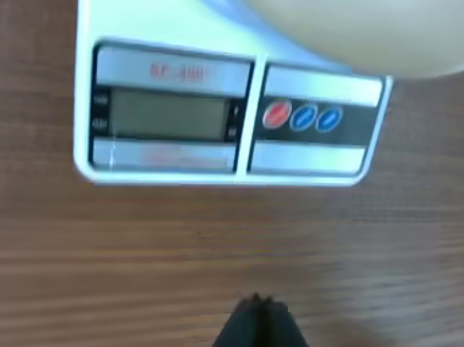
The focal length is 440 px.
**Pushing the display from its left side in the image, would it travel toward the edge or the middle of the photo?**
the middle

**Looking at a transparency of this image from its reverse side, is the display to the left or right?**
right

